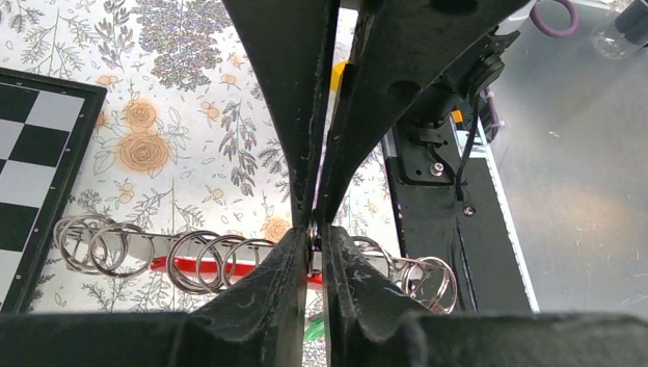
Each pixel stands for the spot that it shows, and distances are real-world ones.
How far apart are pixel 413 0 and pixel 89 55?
45.0 centimetres

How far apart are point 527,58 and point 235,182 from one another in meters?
0.449

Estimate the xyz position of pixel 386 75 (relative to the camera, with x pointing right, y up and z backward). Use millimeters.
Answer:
(13, 23, -95)

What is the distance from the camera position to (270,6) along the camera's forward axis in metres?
0.077

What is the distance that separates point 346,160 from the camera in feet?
0.405

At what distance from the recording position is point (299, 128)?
0.115 meters

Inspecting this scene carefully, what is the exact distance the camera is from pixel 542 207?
0.489 metres

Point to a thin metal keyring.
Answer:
[313, 240]

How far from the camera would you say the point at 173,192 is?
1.275 feet

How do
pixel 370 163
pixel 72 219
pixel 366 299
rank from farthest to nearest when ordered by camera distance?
pixel 370 163, pixel 72 219, pixel 366 299

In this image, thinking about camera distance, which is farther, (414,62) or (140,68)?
(140,68)

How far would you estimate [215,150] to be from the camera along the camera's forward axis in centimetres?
42.0

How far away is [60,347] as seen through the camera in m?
0.031

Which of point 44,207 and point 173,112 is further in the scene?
point 173,112

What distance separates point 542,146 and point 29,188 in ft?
1.740

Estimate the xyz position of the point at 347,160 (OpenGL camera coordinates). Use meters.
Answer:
(0.006, 0.006, -0.123)

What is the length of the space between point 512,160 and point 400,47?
0.472 m

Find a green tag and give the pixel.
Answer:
[316,326]

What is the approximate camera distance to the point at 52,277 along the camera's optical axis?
33.1 centimetres
